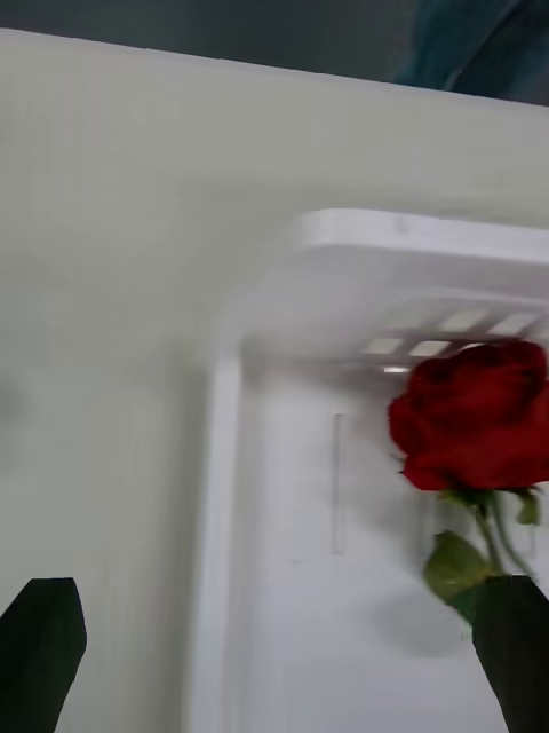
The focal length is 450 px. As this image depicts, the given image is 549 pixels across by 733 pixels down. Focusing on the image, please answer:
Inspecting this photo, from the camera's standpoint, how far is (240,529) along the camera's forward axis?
0.765 feet

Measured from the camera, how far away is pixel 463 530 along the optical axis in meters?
0.24

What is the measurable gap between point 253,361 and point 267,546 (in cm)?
9.9

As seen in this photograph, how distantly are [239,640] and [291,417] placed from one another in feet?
0.38

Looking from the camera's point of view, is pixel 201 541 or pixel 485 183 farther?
pixel 485 183

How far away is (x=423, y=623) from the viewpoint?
23.4 centimetres

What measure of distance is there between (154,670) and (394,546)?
0.455ft

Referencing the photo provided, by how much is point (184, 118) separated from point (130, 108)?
3.6 cm

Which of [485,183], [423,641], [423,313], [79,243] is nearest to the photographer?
[423,313]

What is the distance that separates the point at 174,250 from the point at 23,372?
0.11 m

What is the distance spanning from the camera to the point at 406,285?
0.18 metres

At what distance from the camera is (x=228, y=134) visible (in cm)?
29.7

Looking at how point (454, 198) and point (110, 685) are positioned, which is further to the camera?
point (454, 198)

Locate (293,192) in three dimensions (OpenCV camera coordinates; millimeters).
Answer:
(16, -114, 292)

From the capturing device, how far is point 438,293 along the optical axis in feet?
0.61

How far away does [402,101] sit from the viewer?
0.32 m

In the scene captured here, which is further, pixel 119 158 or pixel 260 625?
pixel 119 158

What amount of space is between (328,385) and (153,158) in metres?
0.18

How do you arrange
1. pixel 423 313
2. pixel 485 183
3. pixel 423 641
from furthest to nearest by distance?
pixel 485 183 > pixel 423 641 > pixel 423 313

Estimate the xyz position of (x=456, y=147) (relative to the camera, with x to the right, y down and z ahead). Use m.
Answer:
(0.132, -0.154, 0.311)

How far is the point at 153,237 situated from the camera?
0.28 metres

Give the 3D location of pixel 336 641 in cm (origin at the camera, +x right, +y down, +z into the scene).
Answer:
(3.5, 13.9, 22.7)

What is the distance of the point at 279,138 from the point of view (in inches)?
11.82
